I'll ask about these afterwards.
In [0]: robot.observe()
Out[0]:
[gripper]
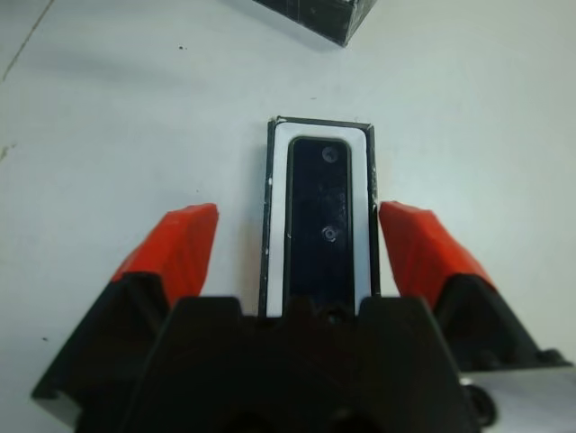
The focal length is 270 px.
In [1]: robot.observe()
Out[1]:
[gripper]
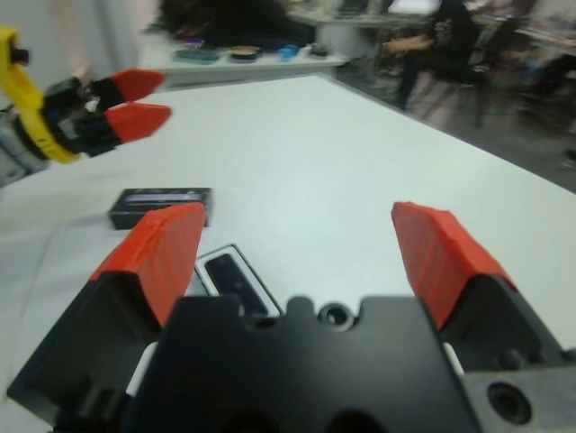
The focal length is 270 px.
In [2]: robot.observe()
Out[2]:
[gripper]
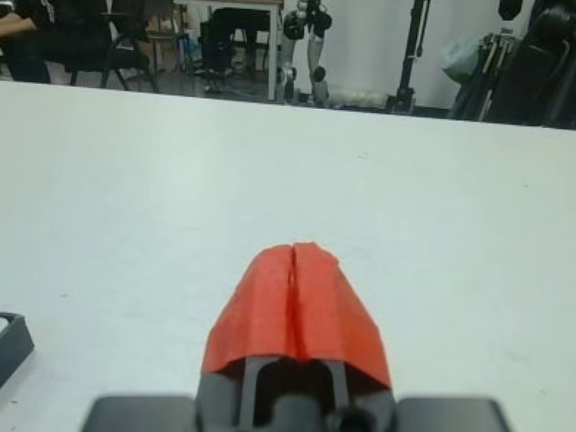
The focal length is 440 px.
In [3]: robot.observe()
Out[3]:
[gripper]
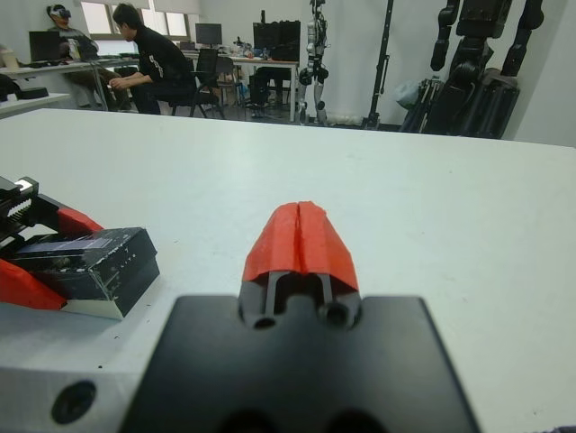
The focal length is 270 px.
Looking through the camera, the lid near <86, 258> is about 16.1 cm away.
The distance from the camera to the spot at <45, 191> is 31.2 cm.
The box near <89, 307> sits 17.1 cm from the camera.
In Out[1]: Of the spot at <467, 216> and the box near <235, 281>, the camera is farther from the spot at <467, 216>.
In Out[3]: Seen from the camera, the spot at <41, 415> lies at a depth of 12.6 cm.
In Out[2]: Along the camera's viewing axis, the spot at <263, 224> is 33.7 cm out.
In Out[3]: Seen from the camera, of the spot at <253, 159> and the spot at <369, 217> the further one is the spot at <253, 159>.
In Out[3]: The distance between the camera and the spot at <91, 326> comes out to 16.9 cm.
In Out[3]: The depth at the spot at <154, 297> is 18.9 cm.
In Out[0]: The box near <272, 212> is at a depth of 11.3 cm.
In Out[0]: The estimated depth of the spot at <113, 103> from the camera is 13.8 cm.
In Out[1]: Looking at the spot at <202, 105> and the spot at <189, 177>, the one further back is the spot at <202, 105>.
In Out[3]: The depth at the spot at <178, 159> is 40.7 cm.
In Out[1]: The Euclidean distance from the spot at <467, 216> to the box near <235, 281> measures 34.2 cm.
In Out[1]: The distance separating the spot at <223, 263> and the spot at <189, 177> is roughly 21.1 cm.
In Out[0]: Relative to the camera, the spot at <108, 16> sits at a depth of 14.8 cm.
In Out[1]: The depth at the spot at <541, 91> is 272.6 cm.
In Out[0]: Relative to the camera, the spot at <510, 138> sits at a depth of 15.1 cm.
